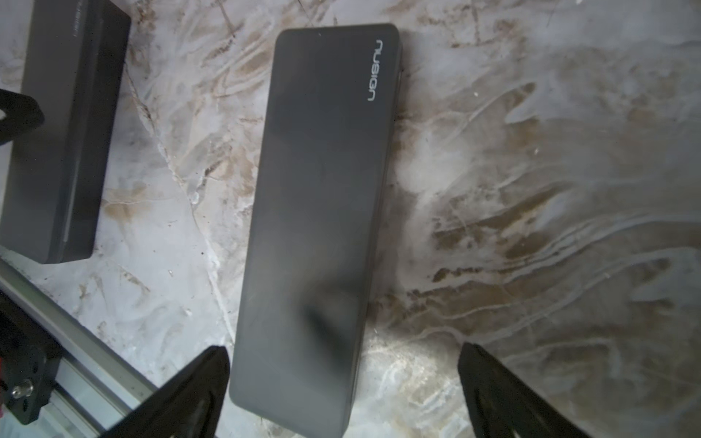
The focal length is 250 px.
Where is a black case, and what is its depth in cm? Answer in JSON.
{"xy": [334, 81], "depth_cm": 12.4}
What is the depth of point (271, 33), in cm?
16.5
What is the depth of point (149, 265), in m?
0.189
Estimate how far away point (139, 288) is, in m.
0.192
